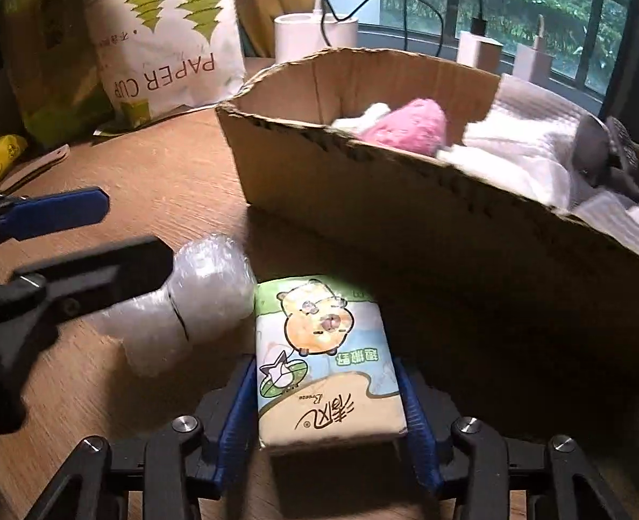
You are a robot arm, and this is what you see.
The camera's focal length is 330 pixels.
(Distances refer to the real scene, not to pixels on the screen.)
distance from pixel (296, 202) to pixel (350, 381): 9.5 centimetres.
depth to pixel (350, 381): 9.7 centimetres.
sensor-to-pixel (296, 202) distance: 16.2 centimetres.
